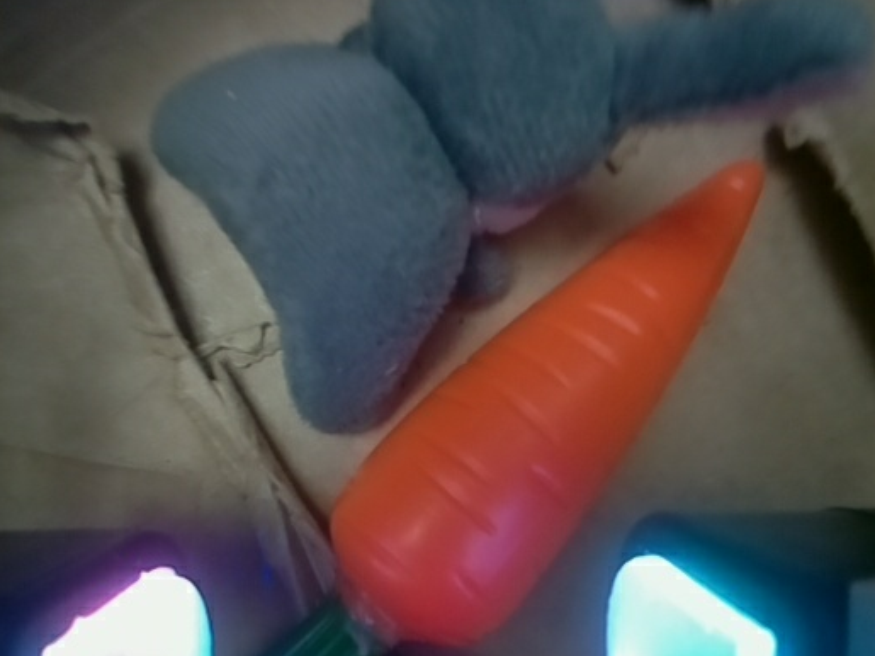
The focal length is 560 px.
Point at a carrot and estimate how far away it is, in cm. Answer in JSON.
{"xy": [476, 490], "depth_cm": 7.1}
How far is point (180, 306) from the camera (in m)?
0.093
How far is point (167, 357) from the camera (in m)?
0.090
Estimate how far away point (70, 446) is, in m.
0.091
